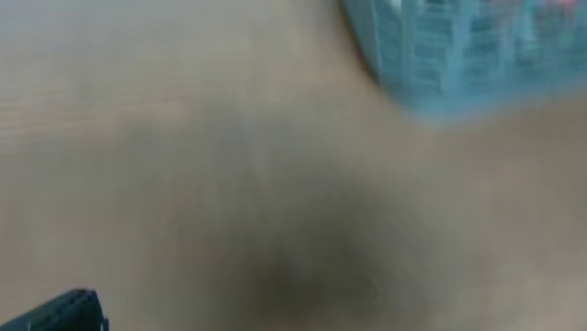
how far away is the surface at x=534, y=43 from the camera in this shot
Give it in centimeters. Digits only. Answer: 26.4
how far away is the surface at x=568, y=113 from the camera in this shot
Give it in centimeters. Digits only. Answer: 32.9
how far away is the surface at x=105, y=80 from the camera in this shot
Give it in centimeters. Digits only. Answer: 39.9
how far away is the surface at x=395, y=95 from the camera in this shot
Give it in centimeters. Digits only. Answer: 33.2
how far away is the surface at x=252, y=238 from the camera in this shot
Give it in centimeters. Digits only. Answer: 30.9
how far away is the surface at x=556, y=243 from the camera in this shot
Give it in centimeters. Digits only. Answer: 28.1
